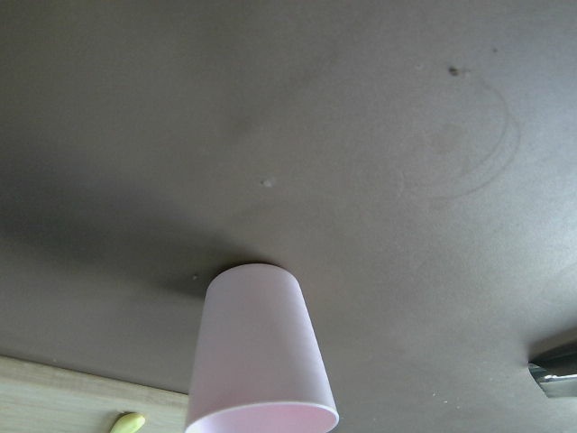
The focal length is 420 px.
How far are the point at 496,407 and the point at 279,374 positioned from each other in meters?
0.462

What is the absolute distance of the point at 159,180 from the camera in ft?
0.626

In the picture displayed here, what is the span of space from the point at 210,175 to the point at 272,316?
0.080 m

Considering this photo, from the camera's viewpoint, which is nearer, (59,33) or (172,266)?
(59,33)

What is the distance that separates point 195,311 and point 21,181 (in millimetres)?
135

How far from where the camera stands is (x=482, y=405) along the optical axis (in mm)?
517

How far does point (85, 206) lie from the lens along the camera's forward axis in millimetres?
197

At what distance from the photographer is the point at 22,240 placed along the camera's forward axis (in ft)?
0.687

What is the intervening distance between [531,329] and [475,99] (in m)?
0.269

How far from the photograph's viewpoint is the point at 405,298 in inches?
11.66

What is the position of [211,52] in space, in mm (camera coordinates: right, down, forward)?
(-28, -59, 150)

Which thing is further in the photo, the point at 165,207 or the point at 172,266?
the point at 172,266

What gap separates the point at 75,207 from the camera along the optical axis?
0.197 meters

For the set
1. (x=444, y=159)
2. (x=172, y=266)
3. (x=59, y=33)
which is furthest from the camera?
(x=172, y=266)

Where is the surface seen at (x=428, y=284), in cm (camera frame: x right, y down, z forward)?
(9.5, 4.7, 28.5)

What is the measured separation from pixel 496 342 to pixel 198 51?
0.356 m

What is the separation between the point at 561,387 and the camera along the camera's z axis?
0.420 metres

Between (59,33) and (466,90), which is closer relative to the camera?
(59,33)

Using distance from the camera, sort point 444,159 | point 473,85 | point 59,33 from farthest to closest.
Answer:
point 444,159, point 473,85, point 59,33

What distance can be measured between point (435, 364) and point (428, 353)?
3.2cm

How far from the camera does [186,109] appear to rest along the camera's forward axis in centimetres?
16.6

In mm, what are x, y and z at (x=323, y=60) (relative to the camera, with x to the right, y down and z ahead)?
(13, -58, 158)

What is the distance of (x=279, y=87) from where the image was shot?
6.44 inches
